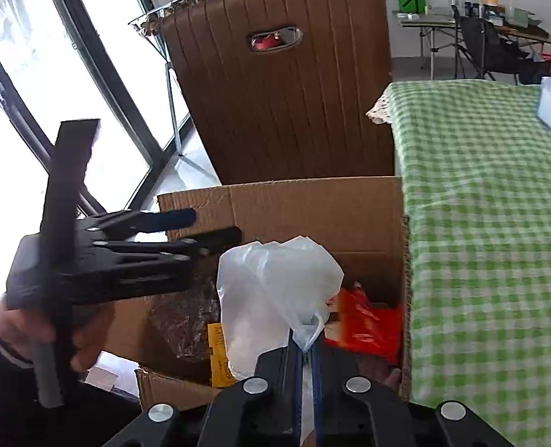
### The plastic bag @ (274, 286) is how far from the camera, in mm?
approximately 120 mm

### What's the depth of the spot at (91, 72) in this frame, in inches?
approximately 51.5 in

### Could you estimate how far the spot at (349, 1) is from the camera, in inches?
approximately 14.7 in

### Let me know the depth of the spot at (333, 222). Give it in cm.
approximately 29.9 cm

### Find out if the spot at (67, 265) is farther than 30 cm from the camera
no

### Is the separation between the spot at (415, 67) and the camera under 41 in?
no

